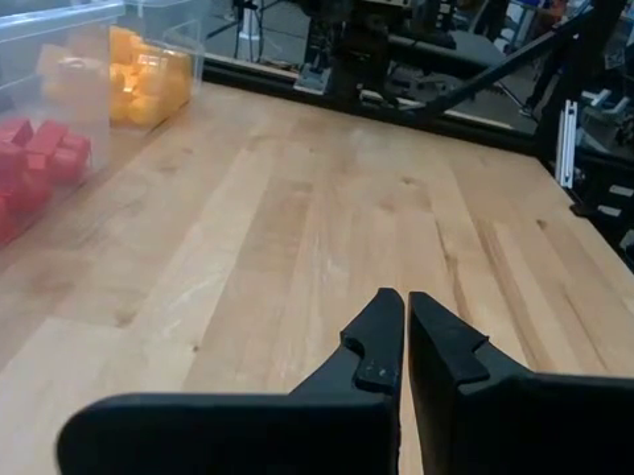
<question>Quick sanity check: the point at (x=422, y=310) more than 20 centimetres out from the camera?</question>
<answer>no</answer>
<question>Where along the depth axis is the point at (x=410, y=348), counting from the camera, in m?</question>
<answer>0.087 metres.</answer>
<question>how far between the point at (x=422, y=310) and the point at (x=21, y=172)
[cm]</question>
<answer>approx 34.5 centimetres</answer>
